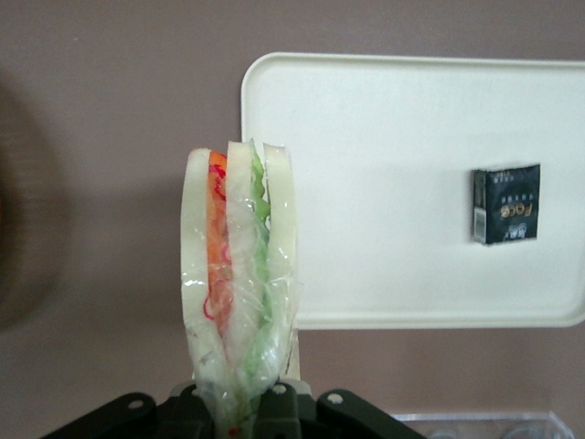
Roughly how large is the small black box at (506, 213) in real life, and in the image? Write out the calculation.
Real size ≈ 7.1 cm
Edges: (506, 168), (507, 241)
Size in the image = √((507 − 506)² + (241 − 168)²) = 73 px
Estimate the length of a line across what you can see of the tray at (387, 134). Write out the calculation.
Real size ≈ 27.2 cm
Edges: (413, 58), (413, 326)
Size in the image = 326 − 58 = 268 px
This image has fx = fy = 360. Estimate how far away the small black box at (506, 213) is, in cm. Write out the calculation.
Depth = focal length × real size ÷ size in the image = 360 × 7.1 ÷ 73 = 35.0 cm
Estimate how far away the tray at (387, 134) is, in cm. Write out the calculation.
Depth = focal length × real size ÷ size in the image = 360 × 27.2 ÷ 268 = 36.5 cm
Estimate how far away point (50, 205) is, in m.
0.340
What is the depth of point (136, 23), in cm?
30.7
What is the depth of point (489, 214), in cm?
33.4
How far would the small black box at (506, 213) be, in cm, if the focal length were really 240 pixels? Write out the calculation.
Depth = focal length × real size ÷ size in the image = 240 × 7.1 ÷ 73 = 23.3 cm
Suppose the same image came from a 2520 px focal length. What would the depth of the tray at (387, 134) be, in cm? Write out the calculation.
Depth = focal length × real size ÷ size in the image = 2520 × 27.2 ÷ 268 = 255.8 cm
